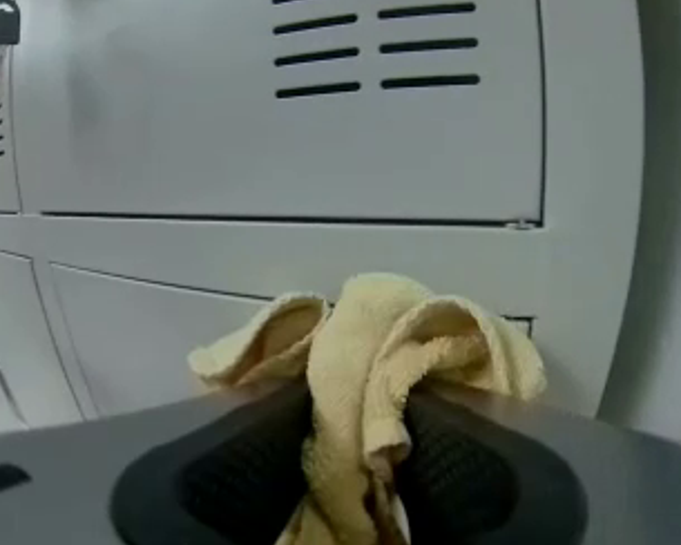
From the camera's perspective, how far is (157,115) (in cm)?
11.7

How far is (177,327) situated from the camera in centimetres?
15.2

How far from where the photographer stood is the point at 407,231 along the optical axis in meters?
0.102

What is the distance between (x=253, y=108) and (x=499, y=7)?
0.274ft

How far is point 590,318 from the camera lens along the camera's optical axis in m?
0.093

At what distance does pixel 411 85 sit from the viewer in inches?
3.39

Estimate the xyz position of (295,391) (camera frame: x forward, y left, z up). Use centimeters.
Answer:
(10.3, 1.4, -3.7)

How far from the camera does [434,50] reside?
81mm

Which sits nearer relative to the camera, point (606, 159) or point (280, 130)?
point (606, 159)

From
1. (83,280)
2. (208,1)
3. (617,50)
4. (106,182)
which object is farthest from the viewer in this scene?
(83,280)

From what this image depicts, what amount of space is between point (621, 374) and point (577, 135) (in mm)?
88

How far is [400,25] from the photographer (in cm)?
8.1

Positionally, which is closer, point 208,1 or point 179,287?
point 208,1

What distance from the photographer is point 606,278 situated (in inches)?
3.44

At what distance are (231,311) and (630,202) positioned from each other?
0.146 meters

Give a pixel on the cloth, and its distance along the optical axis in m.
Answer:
(358,391), 0.102 m

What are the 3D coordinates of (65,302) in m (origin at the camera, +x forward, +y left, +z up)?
(0.187, 0.176, -0.025)

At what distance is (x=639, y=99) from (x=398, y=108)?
72mm
